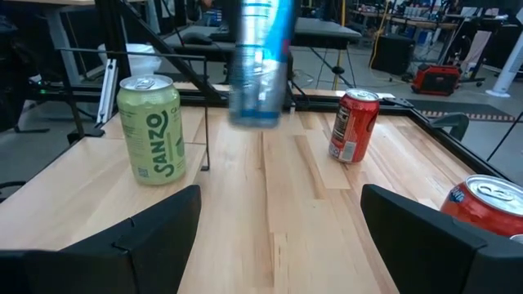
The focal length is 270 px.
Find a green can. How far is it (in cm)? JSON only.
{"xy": [148, 99], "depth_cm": 27.2}
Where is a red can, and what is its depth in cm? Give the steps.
Pixel: (358, 109)
Edges: (345, 161), (363, 90)
Size in pixels = sqrt((363 - 345)^2 + (161 - 90)^2) = 73 px
Actual size: about 12.6 cm
Depth = focal length * actual size / size in pixels = 270 * 12.6 / 73 = 46.6 cm
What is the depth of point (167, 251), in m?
0.077
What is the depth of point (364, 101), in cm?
42.1
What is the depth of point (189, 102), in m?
0.664
